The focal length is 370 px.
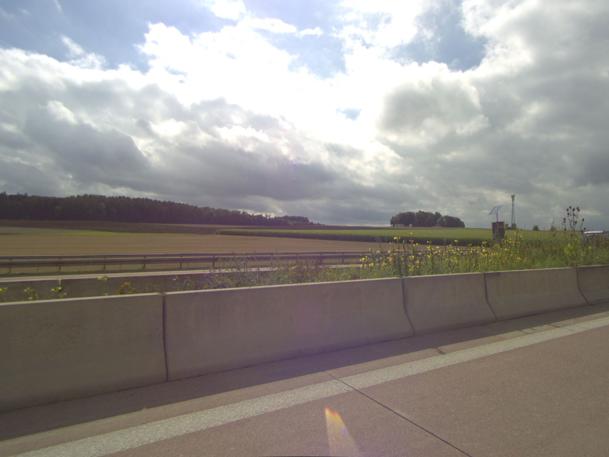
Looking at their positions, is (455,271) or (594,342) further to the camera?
(455,271)

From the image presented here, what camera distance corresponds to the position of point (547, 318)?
21.6 feet

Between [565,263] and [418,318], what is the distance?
5.28 metres

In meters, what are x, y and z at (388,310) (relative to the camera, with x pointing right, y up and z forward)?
(1.25, -1.17, 5.56)

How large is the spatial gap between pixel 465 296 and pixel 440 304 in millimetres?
692

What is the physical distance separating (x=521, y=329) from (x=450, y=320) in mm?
1042

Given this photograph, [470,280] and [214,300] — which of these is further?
[470,280]

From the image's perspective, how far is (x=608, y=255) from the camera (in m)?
10.1

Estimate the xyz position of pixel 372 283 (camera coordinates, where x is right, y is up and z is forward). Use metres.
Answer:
(0.99, -0.77, 5.47)

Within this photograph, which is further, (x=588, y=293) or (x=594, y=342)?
(x=588, y=293)

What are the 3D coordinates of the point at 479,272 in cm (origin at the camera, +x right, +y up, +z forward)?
(319, -76, 682)

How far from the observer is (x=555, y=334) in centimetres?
580

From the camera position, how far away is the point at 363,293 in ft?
17.6

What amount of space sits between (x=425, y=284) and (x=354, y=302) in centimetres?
149

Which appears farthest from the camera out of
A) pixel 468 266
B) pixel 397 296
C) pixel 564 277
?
pixel 564 277

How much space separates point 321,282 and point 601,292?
26.4 ft

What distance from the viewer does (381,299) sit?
5516 mm

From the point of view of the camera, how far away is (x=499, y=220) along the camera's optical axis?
136 ft

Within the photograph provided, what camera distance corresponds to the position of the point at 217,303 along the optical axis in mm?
4190

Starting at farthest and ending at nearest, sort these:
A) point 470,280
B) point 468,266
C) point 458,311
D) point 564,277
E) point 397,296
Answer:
1. point 564,277
2. point 468,266
3. point 470,280
4. point 458,311
5. point 397,296

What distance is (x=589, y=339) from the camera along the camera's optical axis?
5361 mm

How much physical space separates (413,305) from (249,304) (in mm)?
2767

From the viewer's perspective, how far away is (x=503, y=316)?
265 inches
